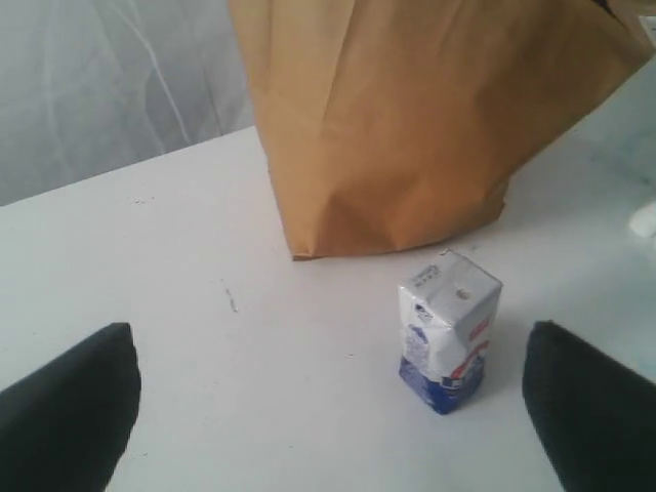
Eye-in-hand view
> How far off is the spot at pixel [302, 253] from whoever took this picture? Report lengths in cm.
That's 43.3 cm.
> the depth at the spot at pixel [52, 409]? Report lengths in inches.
It's 3.3 in away.
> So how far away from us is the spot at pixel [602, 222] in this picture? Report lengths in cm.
44.4 cm.
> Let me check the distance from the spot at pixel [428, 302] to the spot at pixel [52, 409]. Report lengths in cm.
Best guess: 22.1 cm.
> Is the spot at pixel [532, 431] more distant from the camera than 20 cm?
yep
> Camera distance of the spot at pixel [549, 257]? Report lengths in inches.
About 16.6 in from the camera.
